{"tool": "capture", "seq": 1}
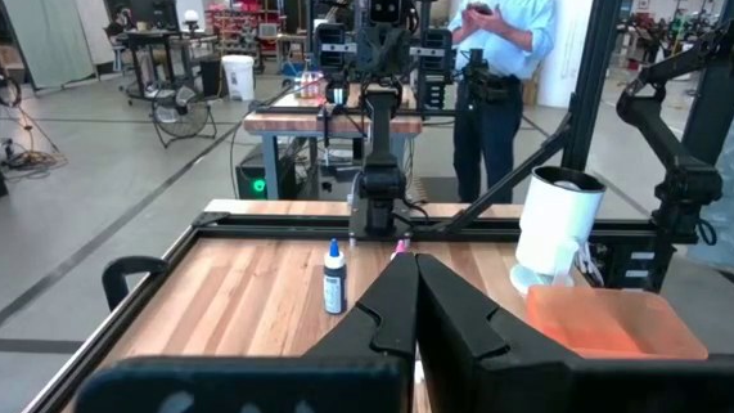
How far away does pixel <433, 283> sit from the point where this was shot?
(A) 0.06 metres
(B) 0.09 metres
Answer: B
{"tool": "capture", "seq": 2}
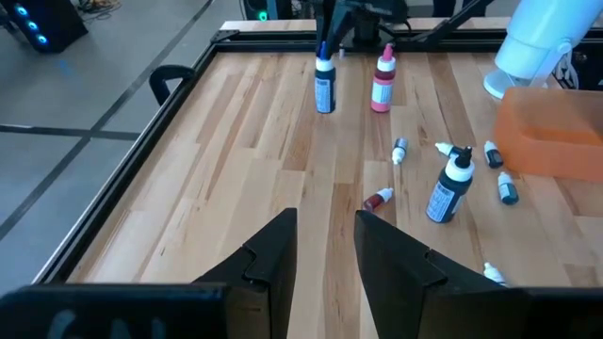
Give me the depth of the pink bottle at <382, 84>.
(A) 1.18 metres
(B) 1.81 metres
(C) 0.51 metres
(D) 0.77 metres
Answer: C
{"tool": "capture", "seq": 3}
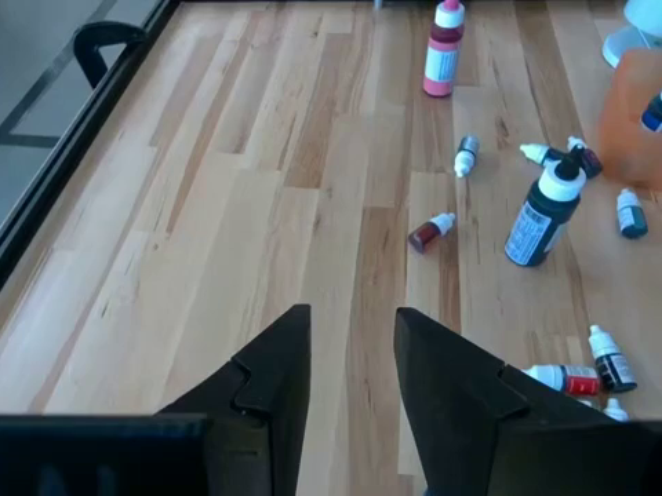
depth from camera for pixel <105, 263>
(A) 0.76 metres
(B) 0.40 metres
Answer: B
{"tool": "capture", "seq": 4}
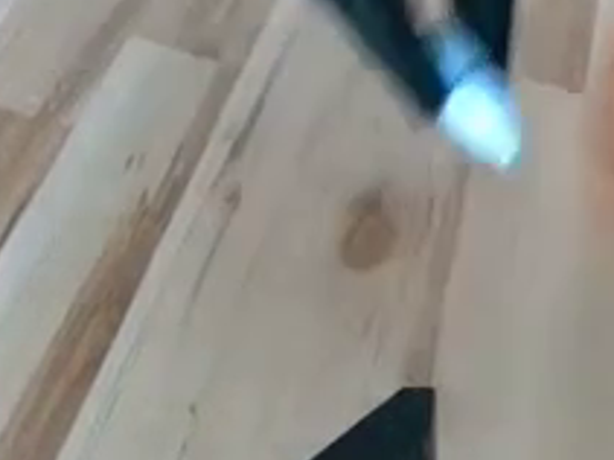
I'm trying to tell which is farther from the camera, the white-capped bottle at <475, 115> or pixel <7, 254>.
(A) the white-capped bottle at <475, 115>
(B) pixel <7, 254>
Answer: B
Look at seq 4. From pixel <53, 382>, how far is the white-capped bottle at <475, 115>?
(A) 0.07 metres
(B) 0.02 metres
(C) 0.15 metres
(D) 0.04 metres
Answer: C
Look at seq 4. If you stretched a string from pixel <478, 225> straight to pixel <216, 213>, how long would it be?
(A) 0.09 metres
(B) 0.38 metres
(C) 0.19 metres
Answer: A
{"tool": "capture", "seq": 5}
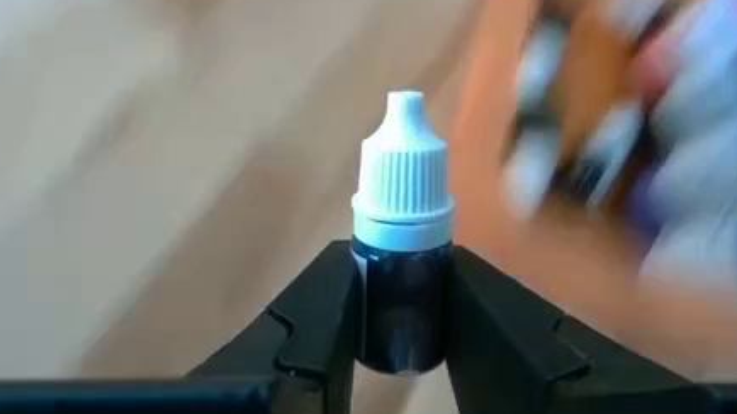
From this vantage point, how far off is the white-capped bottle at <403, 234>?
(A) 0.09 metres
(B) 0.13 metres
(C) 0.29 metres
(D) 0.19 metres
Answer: A
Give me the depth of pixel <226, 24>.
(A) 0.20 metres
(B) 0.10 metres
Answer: A
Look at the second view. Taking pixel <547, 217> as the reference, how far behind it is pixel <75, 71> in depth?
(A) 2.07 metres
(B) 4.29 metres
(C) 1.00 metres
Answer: A
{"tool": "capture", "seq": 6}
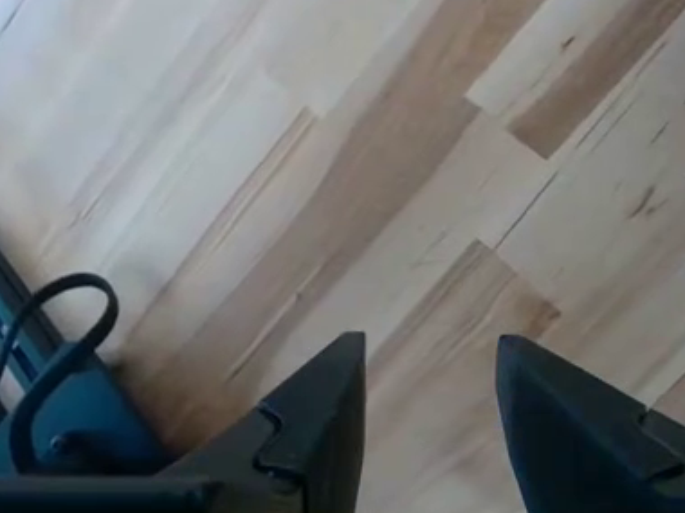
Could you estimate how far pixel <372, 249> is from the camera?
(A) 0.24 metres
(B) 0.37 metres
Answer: A
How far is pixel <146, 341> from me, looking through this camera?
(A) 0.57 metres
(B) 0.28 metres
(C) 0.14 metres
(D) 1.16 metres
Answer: B
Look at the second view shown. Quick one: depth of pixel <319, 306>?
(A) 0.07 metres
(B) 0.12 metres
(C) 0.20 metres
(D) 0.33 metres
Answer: D
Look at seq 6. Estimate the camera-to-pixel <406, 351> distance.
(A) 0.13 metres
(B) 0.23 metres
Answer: B
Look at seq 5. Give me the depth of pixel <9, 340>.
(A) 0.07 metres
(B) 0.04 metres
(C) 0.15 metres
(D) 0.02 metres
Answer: C
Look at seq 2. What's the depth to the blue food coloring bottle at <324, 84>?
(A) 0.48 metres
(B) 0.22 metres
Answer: A
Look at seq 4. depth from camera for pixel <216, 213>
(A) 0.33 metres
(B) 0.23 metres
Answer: A
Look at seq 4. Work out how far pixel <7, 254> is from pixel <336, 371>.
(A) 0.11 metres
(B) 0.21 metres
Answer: A
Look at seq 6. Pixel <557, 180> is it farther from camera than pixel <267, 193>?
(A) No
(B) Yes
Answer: A
